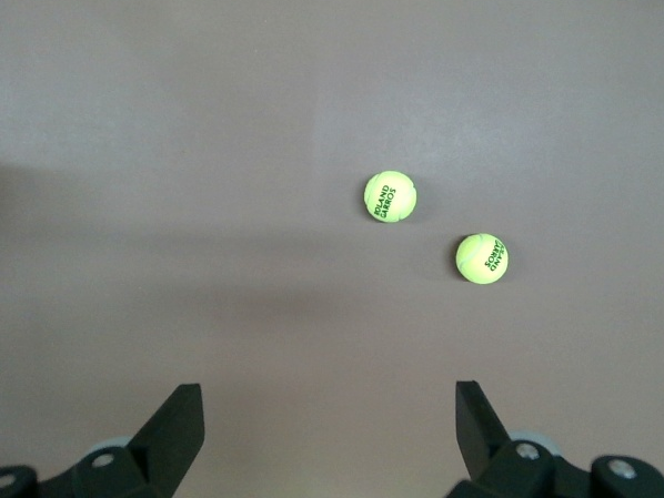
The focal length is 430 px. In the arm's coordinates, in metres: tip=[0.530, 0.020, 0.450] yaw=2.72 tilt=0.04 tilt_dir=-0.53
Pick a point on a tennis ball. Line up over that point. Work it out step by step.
Tennis ball: at (391, 193)
Spot straight below the gripper: (361, 239)
Gap right in the image: about 0.040 m
Gap up in the image: about 0.067 m
Image right, in the arm's axes = (cos(yaw), sin(yaw)) = (cos(2.72), sin(2.72)) = (-0.912, 0.409)
Image up, in the arm's axes = (-sin(yaw), cos(yaw)) = (-0.409, -0.912)
Move = gap right * image right + gap up * image up = 0.040 * (-0.912, 0.409) + 0.067 * (-0.409, -0.912) = (-0.064, -0.045) m
Goal = tip + move = (0.530, 0.020) + (-0.064, -0.045) = (0.466, -0.025) m
Distance to move = sqrt((-0.064)^2 + (-0.045)^2) = 0.078 m
Lined up before the move (within 0.02 m)? 0.078 >= 0.02, so no
